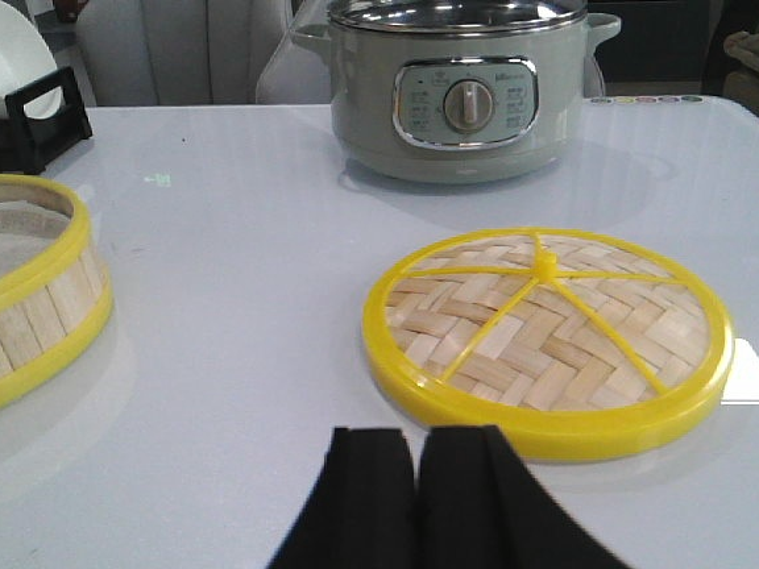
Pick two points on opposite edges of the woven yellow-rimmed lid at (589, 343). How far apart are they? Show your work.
Physical span ≈ 20.5 cm
Edges: (365, 343), (731, 343)
Span in the image = 731 − 365 = 366 px
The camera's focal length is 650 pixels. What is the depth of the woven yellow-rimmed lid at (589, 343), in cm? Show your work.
Distance from the camera = focal length × physical span / span in the image = 650 × 20.5 / 366 = 36.4 cm
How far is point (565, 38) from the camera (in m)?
0.551
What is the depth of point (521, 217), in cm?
55.1
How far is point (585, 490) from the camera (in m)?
0.304
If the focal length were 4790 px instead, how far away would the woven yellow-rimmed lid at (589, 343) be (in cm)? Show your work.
Distance from the camera = focal length × physical span / span in the image = 4790 × 20.5 / 366 = 268.3 cm
